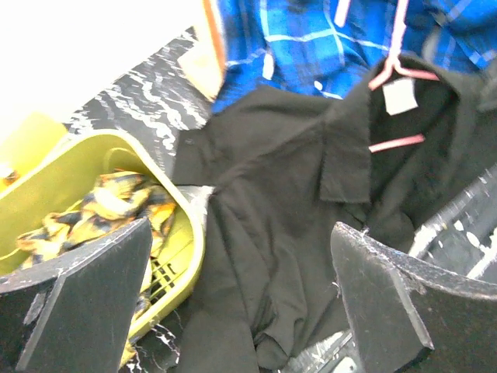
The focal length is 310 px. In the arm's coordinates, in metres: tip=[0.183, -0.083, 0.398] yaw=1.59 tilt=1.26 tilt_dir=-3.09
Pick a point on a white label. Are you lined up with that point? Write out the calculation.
White label: at (399, 91)
Spot straight below the gripper: (260, 283)
Error right in the picture: about 0.154 m
Error up in the picture: about 0.175 m
Picture right, in the arm's axes = (cos(yaw), sin(yaw)) = (cos(1.59), sin(1.59)) = (-0.019, 1.000)
Picture up, in the arm's axes = (-sin(yaw), cos(yaw)) = (-1.000, -0.019)
Move = error right * picture right + error up * picture up = 0.154 * (-0.019, 1.000) + 0.175 * (-1.000, -0.019) = (-0.178, 0.151) m
Goal = tip + move = (0.183, -0.083) + (-0.178, 0.151) = (0.005, 0.068) m
Length of the move = sqrt((-0.178)^2 + 0.151^2) = 0.233 m
Lined up (within 0.02 m)? 0.233 >= 0.02, so no
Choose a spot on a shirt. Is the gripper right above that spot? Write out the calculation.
Shirt: at (292, 169)
Spot straight below the gripper: (260, 283)
Error right in the picture: about 0.048 m
Error up in the picture: about 0.136 m
Picture right, in the arm's axes = (cos(yaw), sin(yaw)) = (cos(1.59), sin(1.59)) = (-0.019, 1.000)
Picture up, in the arm's axes = (-sin(yaw), cos(yaw)) = (-1.000, -0.019)
Move = error right * picture right + error up * picture up = 0.048 * (-0.019, 1.000) + 0.136 * (-1.000, -0.019) = (-0.137, 0.045) m
Goal = tip + move = (0.183, -0.083) + (-0.137, 0.045) = (0.046, -0.038) m
Length of the move = sqrt((-0.137)^2 + 0.045^2) = 0.144 m
Lined up (within 0.02 m)? 0.144 >= 0.02, so no
